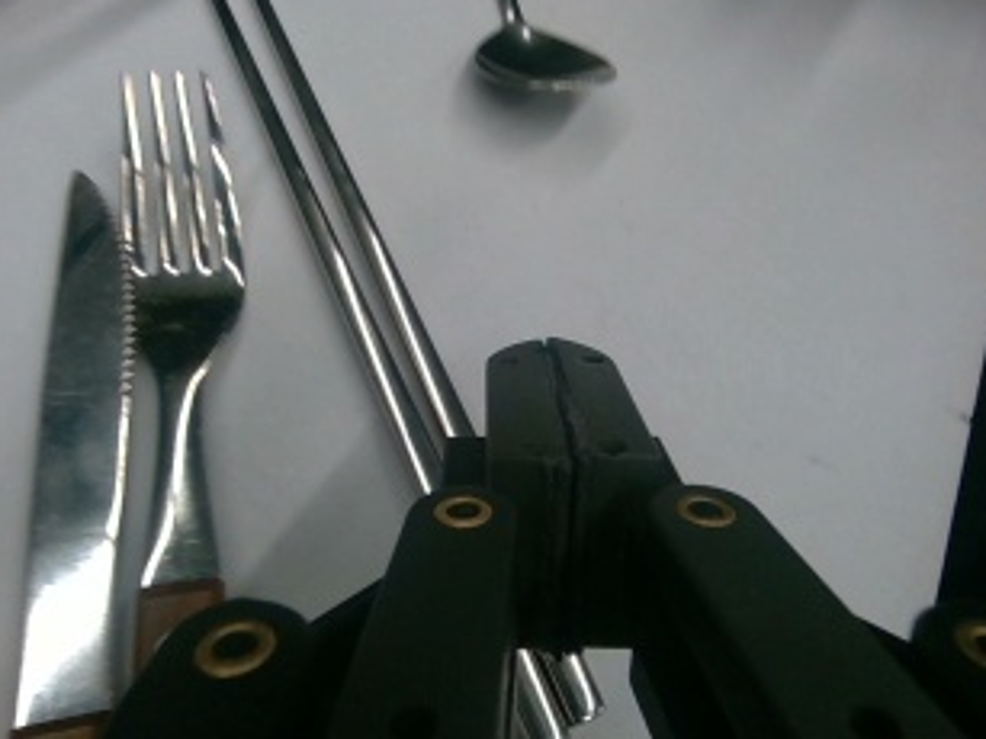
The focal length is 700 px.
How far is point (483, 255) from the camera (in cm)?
16.6
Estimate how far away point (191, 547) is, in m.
0.120
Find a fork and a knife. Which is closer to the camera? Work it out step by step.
Fork: at (181, 216), depth ≈ 15.5 cm
Knife: at (69, 669), depth ≈ 10.6 cm
Comparison: 10.6 < 15.5
Closer to the camera: knife
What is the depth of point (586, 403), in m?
0.086
